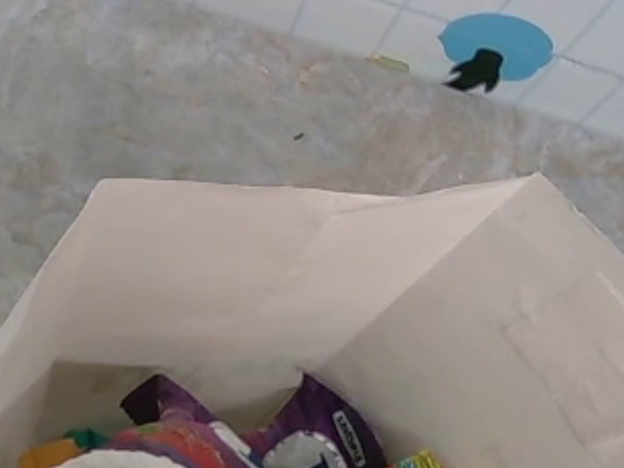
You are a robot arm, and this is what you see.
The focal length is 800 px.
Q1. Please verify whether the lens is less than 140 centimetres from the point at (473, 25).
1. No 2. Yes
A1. 2

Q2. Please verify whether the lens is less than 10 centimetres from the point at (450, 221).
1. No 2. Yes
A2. 1

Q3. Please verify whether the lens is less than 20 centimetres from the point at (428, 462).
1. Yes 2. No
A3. 2

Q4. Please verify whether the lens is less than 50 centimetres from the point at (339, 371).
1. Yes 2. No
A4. 1

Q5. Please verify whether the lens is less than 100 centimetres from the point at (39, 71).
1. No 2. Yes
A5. 2

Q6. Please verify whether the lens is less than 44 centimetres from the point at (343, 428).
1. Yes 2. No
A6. 1

